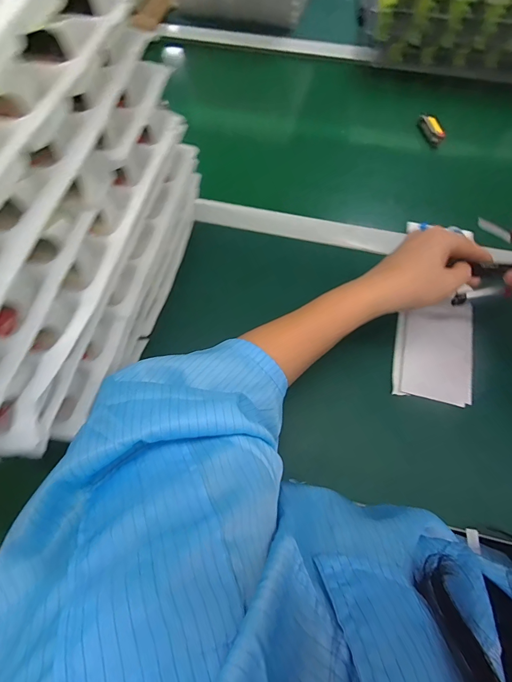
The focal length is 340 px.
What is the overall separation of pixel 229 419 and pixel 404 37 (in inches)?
29.69

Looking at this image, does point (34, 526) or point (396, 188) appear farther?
point (396, 188)

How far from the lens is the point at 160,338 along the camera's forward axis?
14.71 inches

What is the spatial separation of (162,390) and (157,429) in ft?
0.103

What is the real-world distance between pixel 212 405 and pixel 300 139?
0.464 metres

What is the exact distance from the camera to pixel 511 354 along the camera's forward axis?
1.242 ft

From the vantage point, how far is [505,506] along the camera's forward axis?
0.325 metres

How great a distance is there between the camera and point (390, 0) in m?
0.582

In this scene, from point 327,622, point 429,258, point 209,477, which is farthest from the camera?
point 429,258

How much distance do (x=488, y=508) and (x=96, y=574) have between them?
34.7 cm

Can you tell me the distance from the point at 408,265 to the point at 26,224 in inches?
10.92

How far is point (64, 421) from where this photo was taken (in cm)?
24.5

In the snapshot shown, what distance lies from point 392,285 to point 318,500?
18.3 centimetres

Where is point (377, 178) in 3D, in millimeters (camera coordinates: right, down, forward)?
(176, -236, 498)

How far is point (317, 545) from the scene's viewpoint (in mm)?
195

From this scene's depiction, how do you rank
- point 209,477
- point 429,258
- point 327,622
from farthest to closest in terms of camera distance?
point 429,258
point 209,477
point 327,622

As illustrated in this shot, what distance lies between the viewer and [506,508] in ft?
1.064

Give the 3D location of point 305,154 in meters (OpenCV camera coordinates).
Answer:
(0.074, -0.280, 0.515)

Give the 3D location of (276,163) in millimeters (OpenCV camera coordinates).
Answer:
(31, -279, 538)

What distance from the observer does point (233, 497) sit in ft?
0.599

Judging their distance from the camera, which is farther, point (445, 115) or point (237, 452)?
point (445, 115)

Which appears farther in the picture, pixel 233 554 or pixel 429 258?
pixel 429 258

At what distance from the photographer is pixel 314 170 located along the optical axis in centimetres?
51.4
